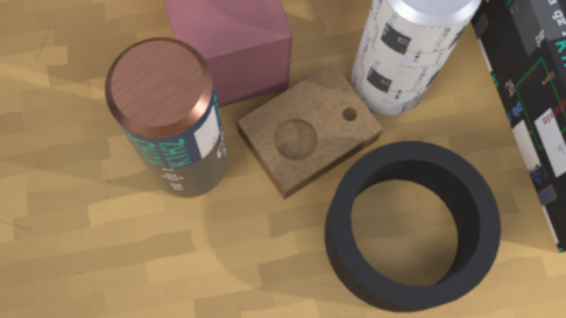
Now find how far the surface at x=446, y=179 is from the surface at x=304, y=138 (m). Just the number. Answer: 0.095
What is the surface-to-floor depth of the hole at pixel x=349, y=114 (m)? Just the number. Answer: 0.008
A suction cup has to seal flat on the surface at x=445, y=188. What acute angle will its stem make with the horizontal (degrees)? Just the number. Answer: 0
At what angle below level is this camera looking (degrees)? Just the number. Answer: 73
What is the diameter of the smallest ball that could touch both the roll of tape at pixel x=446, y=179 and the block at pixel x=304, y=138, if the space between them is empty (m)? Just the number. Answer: 0.012
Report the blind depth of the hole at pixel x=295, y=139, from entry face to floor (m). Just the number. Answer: 0.008
